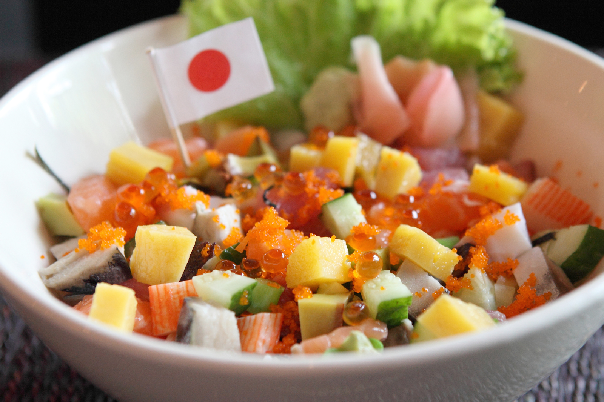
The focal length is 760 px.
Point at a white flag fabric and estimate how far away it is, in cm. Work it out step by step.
Position in the image: (213, 71)
Edge pixels: (161, 90), (263, 51)
Apparent size = sqrt((263 - 161)^2 + (90 - 51)^2) = 109 px
Real size ≈ 3.5 cm
Distance = focal length * real size / apparent size = 760 * 3.5 / 109 = 24.4 cm
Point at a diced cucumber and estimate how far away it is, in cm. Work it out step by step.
Position in the image: (226, 289)
Edge pixels: (193, 281), (252, 296)
Apparent size = sqrt((252 - 193)^2 + (296 - 281)^2) = 61 px
Real size ≈ 1.5 cm
Distance = focal length * real size / apparent size = 760 * 1.5 / 61 = 18.7 cm
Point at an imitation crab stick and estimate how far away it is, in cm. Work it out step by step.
Position in the image: (552, 207)
Edge pixels: (521, 200), (591, 215)
Apparent size = sqrt((591 - 521)^2 + (215 - 200)^2) = 72 px
Real size ≈ 2.1 cm
Distance = focal length * real size / apparent size = 760 * 2.1 / 72 = 22.2 cm
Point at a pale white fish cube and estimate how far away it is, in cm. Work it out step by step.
Position in the image: (208, 326)
Edge pixels: (181, 313), (240, 341)
Apparent size = sqrt((240 - 181)^2 + (341 - 313)^2) = 65 px
Real size ≈ 1.5 cm
Distance = focal length * real size / apparent size = 760 * 1.5 / 65 = 17.5 cm
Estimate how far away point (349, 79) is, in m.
0.272
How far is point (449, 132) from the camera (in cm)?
26.5
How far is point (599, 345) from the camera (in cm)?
21.9
